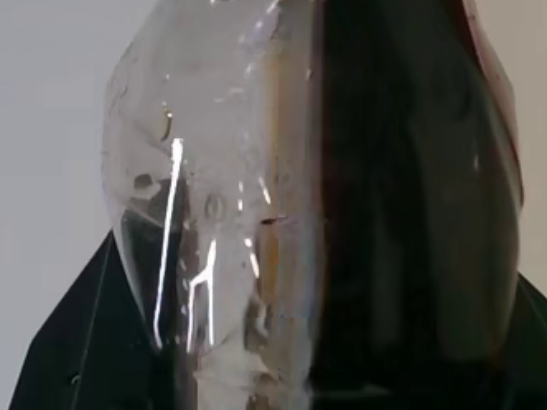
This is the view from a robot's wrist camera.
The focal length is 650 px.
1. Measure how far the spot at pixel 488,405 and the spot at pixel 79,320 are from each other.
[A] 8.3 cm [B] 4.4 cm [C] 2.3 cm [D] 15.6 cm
[B] 4.4 cm
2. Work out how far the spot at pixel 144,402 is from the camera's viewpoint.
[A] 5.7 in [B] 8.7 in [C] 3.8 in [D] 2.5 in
[D] 2.5 in
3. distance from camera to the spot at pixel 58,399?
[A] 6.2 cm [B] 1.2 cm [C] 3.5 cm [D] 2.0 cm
[A] 6.2 cm
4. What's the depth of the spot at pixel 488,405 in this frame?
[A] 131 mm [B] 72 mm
[B] 72 mm
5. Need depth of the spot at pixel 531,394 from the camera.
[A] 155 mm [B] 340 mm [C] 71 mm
[C] 71 mm
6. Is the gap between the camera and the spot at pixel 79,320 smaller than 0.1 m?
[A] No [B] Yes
[B] Yes
